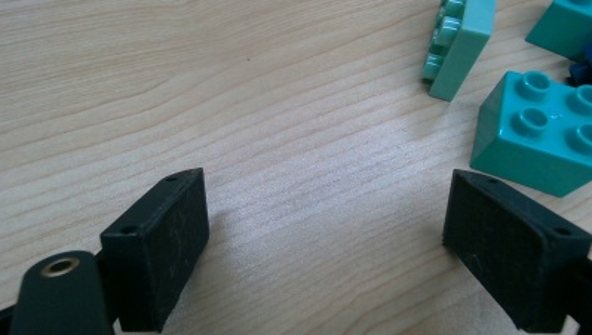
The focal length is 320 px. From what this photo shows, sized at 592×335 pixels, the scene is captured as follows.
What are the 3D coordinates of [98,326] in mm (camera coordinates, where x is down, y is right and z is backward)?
(21, -26, -41)

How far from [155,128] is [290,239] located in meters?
0.068

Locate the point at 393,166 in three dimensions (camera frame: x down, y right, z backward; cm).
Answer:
(0.0, 3.5, -11.6)

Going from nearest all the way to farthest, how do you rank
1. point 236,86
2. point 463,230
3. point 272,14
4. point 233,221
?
point 463,230
point 233,221
point 236,86
point 272,14

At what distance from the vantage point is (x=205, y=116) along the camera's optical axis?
0.126 m

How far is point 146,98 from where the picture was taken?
130 millimetres

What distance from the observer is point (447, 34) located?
4.44 inches

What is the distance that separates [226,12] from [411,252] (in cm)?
13.7

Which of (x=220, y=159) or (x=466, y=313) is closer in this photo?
(x=466, y=313)

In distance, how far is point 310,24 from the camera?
6.03 inches

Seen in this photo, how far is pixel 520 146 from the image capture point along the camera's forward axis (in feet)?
0.322

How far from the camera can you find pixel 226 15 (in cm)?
15.6

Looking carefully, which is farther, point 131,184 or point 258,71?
point 258,71

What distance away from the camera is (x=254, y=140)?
0.397 ft

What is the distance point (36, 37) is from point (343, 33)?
142mm

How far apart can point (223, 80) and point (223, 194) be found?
0.053m

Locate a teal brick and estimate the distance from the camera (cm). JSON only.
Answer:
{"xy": [545, 138], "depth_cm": 9.9}

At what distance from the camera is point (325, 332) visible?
0.090m
